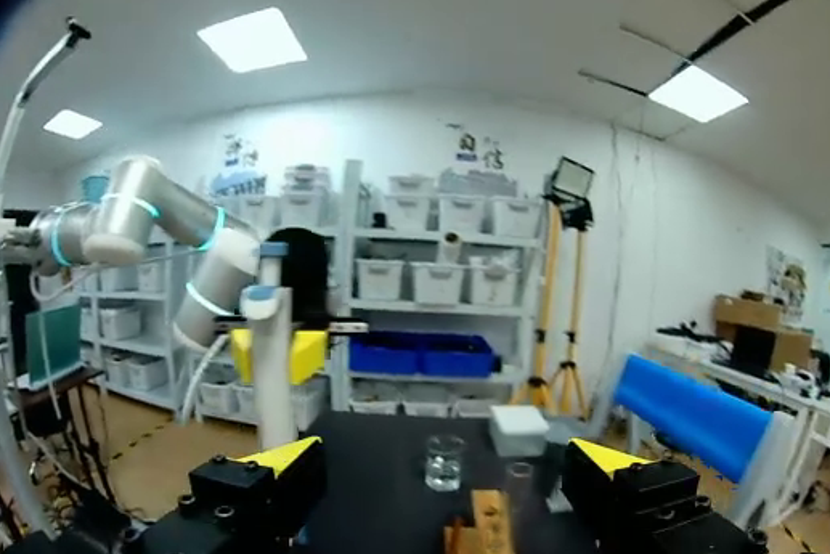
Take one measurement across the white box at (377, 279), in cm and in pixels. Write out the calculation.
Physical size ≈ 24.7 cm
Edge pixels: (358, 279), (400, 279)
Size in pixels = 400 − 358 = 42 px
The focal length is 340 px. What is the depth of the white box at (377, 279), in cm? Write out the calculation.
Depth = focal length × physical size / size in pixels = 340 × 24.7 / 42 = 200.0 cm
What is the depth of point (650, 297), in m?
2.557
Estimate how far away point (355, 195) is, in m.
1.839
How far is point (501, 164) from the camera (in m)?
2.362
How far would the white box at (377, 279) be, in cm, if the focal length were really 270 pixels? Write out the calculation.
Depth = focal length × physical size / size in pixels = 270 × 24.7 / 42 = 158.8 cm
